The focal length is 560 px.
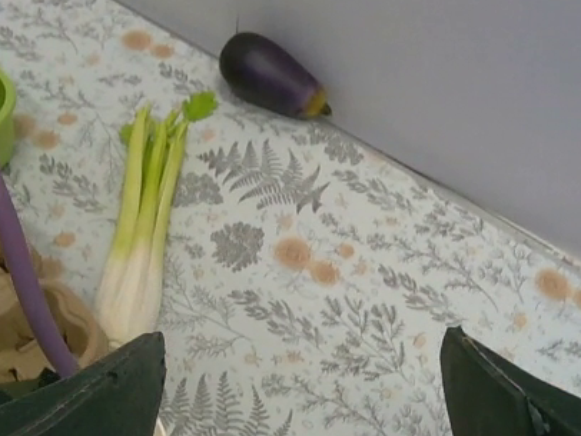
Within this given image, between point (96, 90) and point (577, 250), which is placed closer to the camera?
point (577, 250)

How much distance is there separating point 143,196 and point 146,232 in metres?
0.049

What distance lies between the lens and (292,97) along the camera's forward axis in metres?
0.686

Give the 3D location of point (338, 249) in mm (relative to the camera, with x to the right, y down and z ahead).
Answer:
(52, 35, 613)

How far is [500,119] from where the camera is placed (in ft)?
1.952

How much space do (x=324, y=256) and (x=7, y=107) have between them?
354mm

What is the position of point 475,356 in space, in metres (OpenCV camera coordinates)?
(0.041, 0.031, 0.120)

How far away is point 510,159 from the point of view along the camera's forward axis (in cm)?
61.5

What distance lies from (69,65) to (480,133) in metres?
0.514

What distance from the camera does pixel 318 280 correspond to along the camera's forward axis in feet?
1.928

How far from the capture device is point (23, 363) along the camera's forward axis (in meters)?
0.476

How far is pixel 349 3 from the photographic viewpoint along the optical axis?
24.43 inches

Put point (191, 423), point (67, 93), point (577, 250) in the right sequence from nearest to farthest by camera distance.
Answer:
1. point (191, 423)
2. point (577, 250)
3. point (67, 93)

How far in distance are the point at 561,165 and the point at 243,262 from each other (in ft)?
1.138

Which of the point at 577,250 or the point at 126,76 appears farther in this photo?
the point at 126,76

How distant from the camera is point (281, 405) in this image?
0.506 m

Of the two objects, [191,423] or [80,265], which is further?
[80,265]

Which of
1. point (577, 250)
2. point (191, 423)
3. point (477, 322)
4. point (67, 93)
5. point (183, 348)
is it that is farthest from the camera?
point (67, 93)

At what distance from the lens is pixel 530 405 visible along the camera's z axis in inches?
3.58

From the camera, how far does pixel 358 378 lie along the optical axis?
1.732 feet

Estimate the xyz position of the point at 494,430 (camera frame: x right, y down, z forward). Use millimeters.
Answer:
(40, 41, 104)

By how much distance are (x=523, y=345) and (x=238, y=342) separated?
292mm

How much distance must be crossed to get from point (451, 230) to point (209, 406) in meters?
0.333
